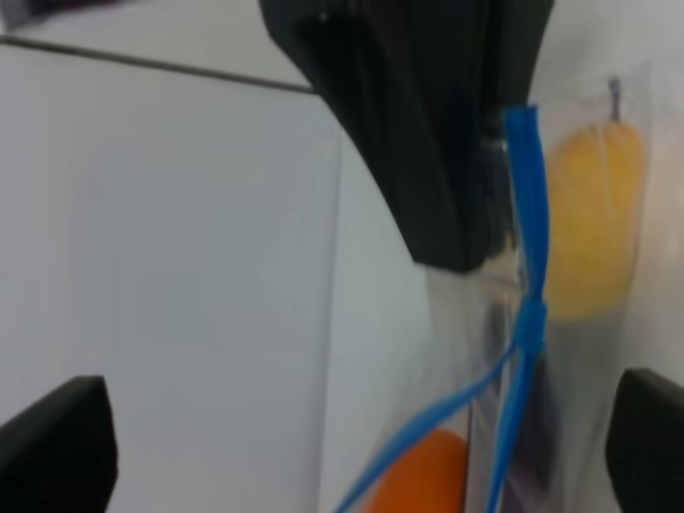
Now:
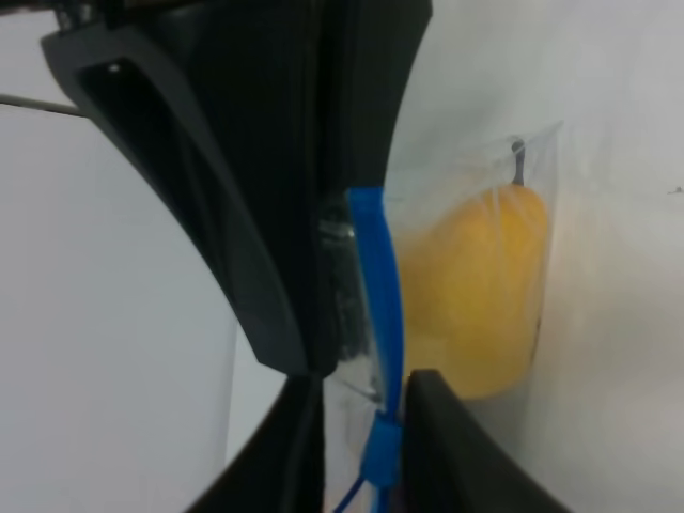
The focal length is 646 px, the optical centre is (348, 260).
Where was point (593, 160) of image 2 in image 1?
out of view
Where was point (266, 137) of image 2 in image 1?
[448, 71]
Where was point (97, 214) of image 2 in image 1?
[207, 166]
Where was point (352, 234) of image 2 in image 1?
[505, 147]
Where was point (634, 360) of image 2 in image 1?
out of view
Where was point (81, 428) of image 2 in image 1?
[201, 357]
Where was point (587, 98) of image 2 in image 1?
[683, 36]
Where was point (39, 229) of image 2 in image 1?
[157, 180]
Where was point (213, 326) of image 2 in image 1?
[311, 268]
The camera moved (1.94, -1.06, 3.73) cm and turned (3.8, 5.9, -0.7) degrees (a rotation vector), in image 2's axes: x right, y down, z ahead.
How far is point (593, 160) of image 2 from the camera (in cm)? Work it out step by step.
Match in image 1: out of view, so can't triangulate
Estimated depth ≈ 28.3 cm
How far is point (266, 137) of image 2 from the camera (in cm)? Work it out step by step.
Match in image 1: (448, 71)
Lens distortion: small
Corrected for the turn = (448, 71) rotated by (-3.8, -5.9, 0.7) degrees = (382, 119)
Disparity in x = 382 − 266 = 116 px
Pixels from centre = 382 − 348 = 34 px
Depth = (focal length × move right − pixels from centre × move ahead) ÷ disparity = (646 × 1.94 − 34 × 3.73) ÷ 116 = (1253.24 − 126.82) ÷ 116 = 1126.42 ÷ 116 = 9.7 cm
